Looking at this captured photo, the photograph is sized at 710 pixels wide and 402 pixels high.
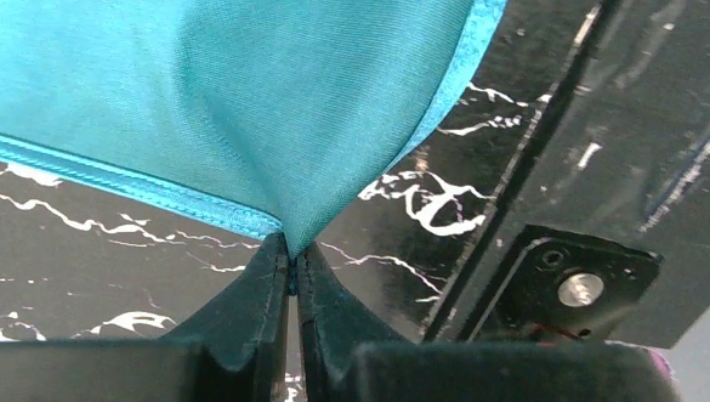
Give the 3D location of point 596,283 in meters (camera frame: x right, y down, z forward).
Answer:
(0.115, 0.039, 0.266)

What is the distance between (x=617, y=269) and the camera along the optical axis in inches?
10.33

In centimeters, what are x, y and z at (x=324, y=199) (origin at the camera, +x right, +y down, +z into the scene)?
(-0.9, 0.0, 14.5)

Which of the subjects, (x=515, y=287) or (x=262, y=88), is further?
(x=515, y=287)

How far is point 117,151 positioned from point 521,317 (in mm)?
205

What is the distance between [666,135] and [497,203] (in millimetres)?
71

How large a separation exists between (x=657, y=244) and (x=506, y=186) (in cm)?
8.2

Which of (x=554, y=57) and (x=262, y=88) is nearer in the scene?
(x=262, y=88)

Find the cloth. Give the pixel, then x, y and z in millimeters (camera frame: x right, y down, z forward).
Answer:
(160, 29), at (-63, -56, 163)

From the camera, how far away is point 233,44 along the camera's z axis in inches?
6.37

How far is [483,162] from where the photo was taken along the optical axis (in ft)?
0.711

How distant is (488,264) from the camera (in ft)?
0.823

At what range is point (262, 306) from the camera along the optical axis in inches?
3.59

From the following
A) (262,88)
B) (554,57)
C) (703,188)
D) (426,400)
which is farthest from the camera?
(703,188)

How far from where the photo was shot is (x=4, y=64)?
163 millimetres

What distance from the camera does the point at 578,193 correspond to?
236mm

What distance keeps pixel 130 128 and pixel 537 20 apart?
14.7 centimetres

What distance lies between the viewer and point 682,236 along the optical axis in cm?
25.2
